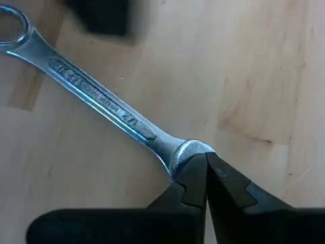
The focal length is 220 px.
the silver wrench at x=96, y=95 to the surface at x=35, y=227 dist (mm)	64
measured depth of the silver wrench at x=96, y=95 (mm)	95
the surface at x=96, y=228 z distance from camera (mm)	36
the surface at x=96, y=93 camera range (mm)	95
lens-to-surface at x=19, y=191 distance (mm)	85
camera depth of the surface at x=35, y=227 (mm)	38
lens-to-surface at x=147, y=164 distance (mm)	98
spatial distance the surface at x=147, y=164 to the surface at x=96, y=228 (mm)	61
